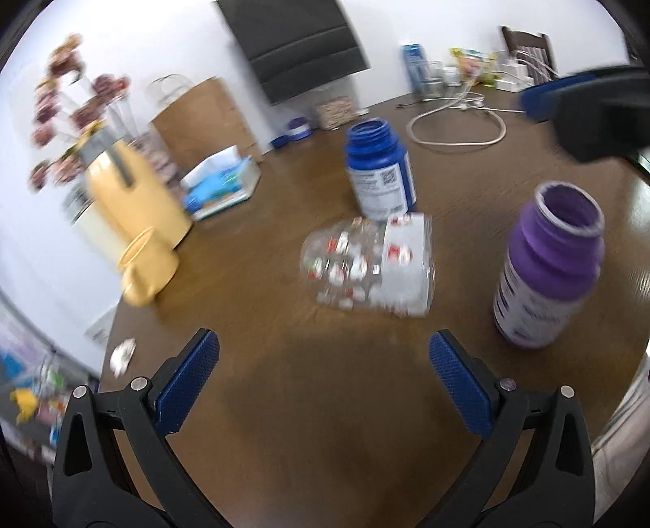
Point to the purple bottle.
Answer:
(548, 264)

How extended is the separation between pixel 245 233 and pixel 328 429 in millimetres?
289

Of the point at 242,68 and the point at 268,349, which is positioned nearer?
the point at 268,349

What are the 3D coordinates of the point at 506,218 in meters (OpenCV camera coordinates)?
(0.186, -0.041, 0.203)

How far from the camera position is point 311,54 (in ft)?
1.348

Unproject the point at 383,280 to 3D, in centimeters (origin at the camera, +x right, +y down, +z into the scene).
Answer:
(3.7, 1.4, 15.1)

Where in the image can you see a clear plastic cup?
(367,266)

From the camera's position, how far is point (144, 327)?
0.976 ft

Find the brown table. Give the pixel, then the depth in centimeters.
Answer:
(317,406), 15.8 centimeters

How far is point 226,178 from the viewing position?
0.417 m

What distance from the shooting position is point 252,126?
58.6cm

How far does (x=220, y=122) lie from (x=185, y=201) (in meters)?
0.222

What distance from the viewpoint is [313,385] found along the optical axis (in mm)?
170

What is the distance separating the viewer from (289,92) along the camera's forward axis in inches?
18.12

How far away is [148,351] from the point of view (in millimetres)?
258

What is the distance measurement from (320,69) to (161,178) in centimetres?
44.1

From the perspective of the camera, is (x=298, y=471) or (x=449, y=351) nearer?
(x=449, y=351)

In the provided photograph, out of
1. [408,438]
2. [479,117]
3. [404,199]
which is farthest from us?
[479,117]

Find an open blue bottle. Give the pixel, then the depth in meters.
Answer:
[380,170], 0.217 meters

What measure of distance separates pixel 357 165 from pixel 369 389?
19.0 cm

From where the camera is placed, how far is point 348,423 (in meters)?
0.142
